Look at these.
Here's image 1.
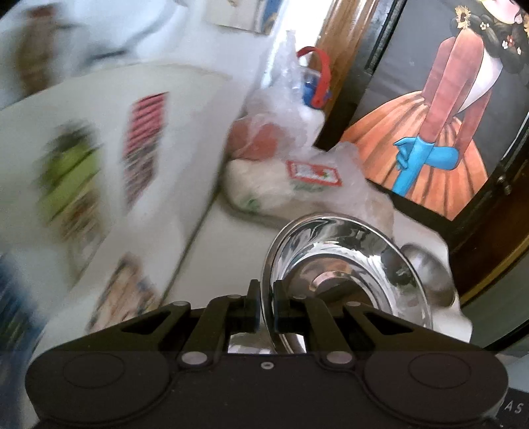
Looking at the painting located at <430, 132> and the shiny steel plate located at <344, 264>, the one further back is the painting.
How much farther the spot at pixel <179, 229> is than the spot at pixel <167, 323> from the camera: 0.143 m.
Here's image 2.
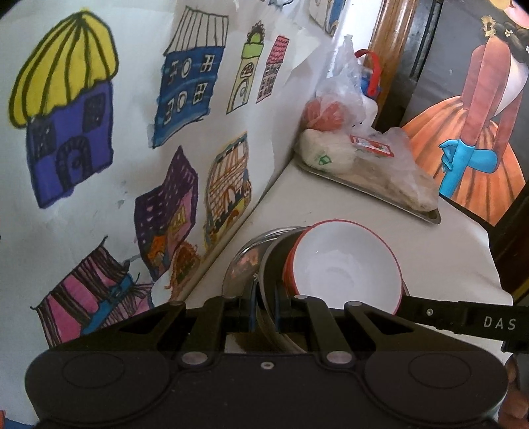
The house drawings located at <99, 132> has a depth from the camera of 0.061 m.
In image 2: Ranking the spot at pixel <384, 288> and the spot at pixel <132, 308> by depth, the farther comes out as the spot at pixel <384, 288>.
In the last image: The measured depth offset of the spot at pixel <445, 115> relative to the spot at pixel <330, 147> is 0.209 m.
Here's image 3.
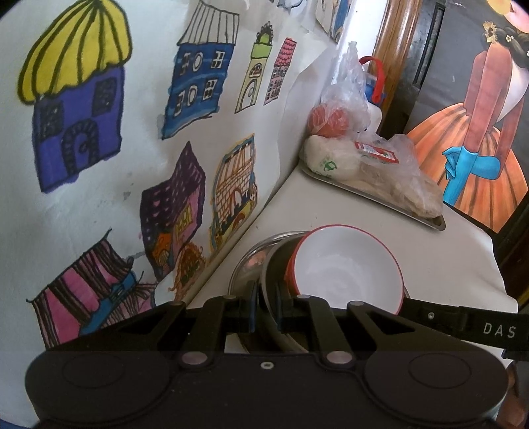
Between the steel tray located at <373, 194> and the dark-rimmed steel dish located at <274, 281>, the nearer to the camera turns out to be the dark-rimmed steel dish.
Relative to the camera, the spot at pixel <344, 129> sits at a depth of 0.379 m.
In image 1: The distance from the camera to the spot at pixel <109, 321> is 0.118 m.
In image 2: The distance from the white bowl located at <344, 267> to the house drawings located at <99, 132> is 0.172 m.
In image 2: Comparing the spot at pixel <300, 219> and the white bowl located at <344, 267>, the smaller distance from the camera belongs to the white bowl located at <344, 267>.
